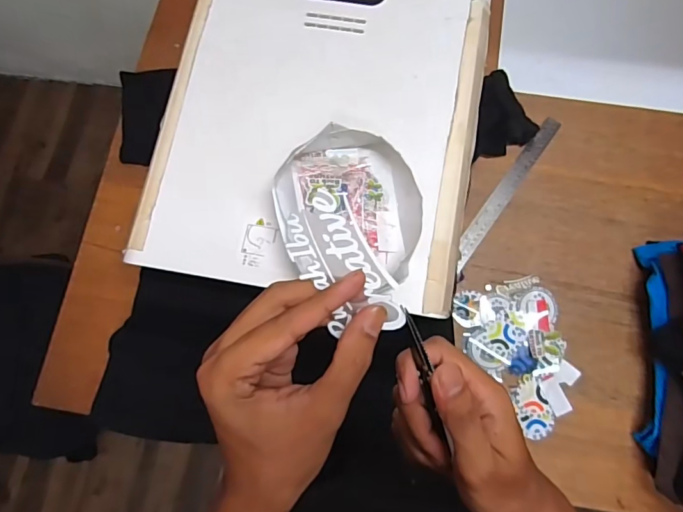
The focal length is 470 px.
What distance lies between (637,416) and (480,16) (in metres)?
0.599

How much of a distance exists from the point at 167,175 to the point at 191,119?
0.082 meters

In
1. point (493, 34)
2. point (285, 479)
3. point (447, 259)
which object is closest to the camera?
point (285, 479)

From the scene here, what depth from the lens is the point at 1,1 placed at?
166.2 cm

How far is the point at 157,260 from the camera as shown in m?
0.597

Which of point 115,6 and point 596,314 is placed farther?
point 115,6

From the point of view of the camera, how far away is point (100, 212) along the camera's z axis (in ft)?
2.521

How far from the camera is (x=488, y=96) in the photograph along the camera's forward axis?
2.338ft

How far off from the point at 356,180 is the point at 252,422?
1.233 feet

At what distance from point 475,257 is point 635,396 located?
0.296 meters

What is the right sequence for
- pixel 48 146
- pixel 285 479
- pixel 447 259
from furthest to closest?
pixel 48 146
pixel 447 259
pixel 285 479

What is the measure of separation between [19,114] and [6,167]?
214mm

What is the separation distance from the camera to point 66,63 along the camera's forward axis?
1.839m

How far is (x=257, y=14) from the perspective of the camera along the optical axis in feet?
2.103

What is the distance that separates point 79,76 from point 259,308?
6.779 feet

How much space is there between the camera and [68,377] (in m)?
0.725

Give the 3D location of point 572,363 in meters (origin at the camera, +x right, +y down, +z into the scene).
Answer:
(0.339, 0.157, 0.696)

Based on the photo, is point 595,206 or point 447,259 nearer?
point 447,259

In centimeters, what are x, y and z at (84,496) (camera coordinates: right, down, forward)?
(-73.8, 68.8, 141.7)

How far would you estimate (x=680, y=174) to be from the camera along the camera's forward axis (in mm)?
734

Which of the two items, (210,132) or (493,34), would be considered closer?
(210,132)

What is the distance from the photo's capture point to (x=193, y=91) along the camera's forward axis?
62.6 cm

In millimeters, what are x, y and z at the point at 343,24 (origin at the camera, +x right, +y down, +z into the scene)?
(3, -316, 628)
